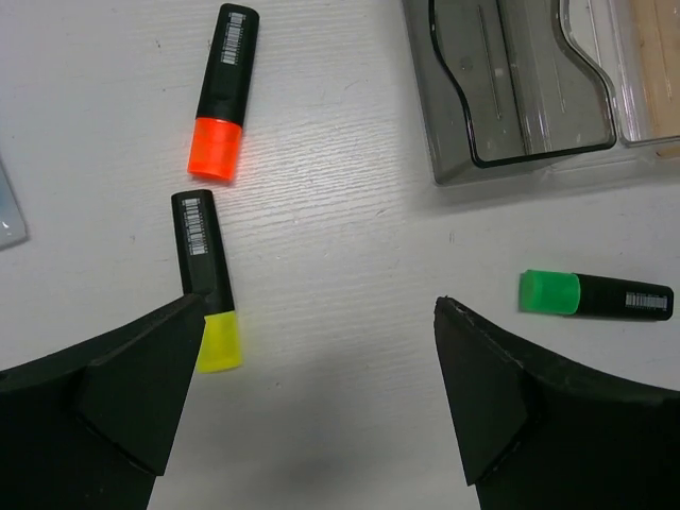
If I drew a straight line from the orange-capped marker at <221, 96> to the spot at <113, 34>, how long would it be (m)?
about 0.080 m
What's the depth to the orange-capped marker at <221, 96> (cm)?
about 24.0 cm
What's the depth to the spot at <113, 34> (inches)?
about 9.8 in
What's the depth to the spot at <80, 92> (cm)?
about 24.5 cm
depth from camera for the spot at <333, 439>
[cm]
about 25.8 cm
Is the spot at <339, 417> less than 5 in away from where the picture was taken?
no
